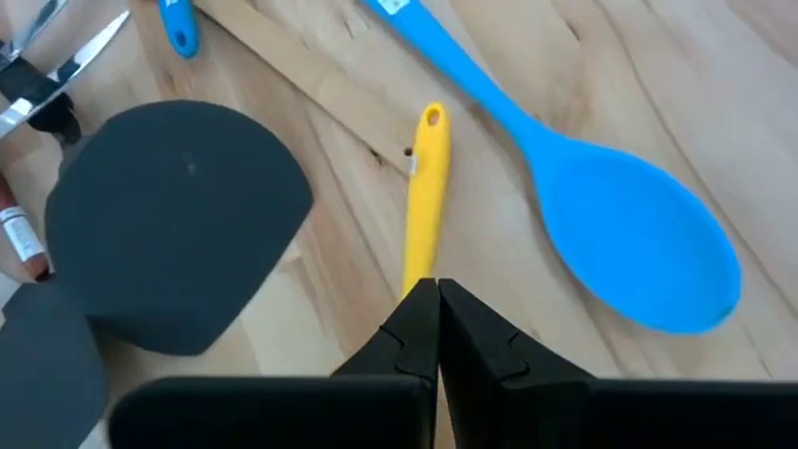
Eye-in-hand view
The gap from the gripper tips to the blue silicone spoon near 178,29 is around 227 mm.
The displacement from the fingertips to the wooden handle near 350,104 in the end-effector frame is 37 mm to the left, 41 mm up and 129 mm forward.
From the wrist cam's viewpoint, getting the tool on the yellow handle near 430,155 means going up.
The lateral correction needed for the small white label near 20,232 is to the left.
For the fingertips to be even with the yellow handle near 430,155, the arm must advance 93 mm.
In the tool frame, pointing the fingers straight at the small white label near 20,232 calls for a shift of 230 mm to the left and 30 mm down.
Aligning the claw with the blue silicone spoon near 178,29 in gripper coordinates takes 138 mm to the left and 81 mm up.
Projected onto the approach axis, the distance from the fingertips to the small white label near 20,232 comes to 121 mm.
